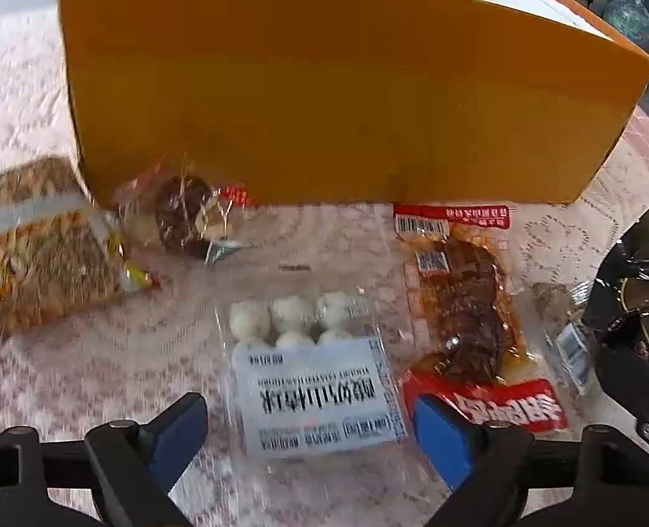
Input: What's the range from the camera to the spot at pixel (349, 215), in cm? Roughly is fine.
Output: 23 cm.
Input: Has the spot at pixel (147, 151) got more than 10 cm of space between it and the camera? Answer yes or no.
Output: yes
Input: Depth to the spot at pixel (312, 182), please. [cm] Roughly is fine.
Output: That's 22 cm.
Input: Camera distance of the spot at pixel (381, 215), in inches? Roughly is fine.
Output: It's 9 in away.
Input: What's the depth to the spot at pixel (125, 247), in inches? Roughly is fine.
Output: 7 in, roughly.
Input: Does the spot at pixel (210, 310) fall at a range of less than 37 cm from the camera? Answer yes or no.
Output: yes
